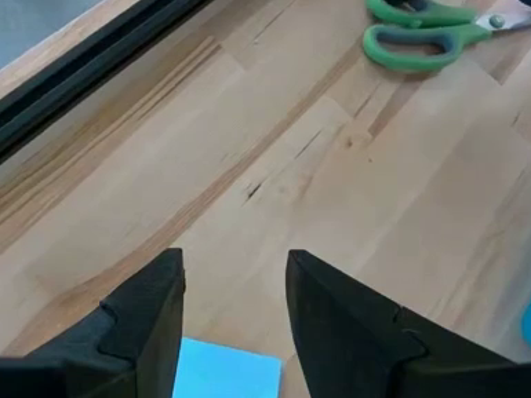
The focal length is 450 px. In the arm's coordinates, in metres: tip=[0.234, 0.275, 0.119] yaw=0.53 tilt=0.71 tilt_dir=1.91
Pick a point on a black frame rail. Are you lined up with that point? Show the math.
Black frame rail: pixel (33, 94)
Going straight down, the gripper lands at: (178, 317)
Offset right in the image ≈ -0.085 m
Offset up in the image ≈ 0.115 m
Image right, in the arm's axes = (cos(yaw), sin(yaw)) = (cos(0.53), sin(0.53)) = (0.863, 0.506)
Image up, in the arm's axes = (-sin(yaw), cos(yaw)) = (-0.506, 0.863)
Move = offset right · image right + offset up · image up = -0.085 · (0.863, 0.506) + 0.115 · (-0.506, 0.863) = (-0.132, 0.056) m
New position = tip + move = (0.234, 0.275) + (-0.132, 0.056) = (0.102, 0.331) m
Distance to move = √((-0.132)² + 0.056²) = 0.143 m
Lined up (within 0.02 m)? 0.143 ≥ 0.02, so no
